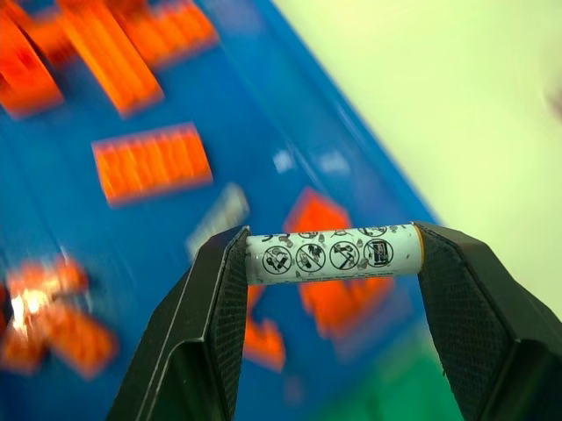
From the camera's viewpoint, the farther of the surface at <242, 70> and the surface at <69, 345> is the surface at <242, 70>.
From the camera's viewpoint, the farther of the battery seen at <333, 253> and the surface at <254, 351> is the surface at <254, 351>.
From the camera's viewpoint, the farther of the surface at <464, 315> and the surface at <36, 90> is the surface at <36, 90>.
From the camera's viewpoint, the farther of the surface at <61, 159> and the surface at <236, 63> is the surface at <236, 63>.
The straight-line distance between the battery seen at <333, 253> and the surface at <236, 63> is 7.6 inches.
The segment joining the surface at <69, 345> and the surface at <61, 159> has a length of 4.1 inches.
